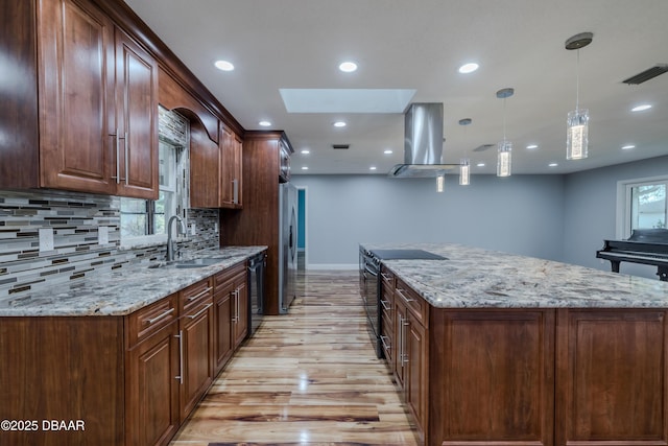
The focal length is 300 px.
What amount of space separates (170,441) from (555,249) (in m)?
9.18

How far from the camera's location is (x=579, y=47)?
1.96 meters

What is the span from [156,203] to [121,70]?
4.17ft

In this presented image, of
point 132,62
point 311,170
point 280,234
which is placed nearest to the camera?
point 132,62

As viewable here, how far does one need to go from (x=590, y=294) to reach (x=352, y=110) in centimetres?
251

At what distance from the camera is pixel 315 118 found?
11.0ft

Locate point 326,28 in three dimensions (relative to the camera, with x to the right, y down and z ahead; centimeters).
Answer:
(-5, -117, 179)

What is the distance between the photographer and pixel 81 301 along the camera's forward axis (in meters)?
1.30

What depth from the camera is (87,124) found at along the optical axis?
56.1 inches

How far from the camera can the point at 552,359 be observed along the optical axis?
4.67ft

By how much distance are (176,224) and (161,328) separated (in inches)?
62.1

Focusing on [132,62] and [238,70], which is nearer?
[132,62]

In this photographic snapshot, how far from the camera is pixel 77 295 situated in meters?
1.41

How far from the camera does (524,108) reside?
10.2 feet

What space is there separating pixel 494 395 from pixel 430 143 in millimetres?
2347

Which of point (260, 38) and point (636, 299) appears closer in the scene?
point (636, 299)

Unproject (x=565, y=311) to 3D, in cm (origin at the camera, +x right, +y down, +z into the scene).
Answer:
(112, 43, 143)

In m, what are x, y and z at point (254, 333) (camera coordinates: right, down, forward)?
(-0.89, 1.24, 3.31)

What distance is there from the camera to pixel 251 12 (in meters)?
1.66

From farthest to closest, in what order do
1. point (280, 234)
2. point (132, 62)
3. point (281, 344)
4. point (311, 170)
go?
point (311, 170) → point (280, 234) → point (281, 344) → point (132, 62)

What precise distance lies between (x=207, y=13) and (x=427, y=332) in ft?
6.89

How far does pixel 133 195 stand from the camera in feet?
5.68

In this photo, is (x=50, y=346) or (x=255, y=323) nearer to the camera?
(x=50, y=346)
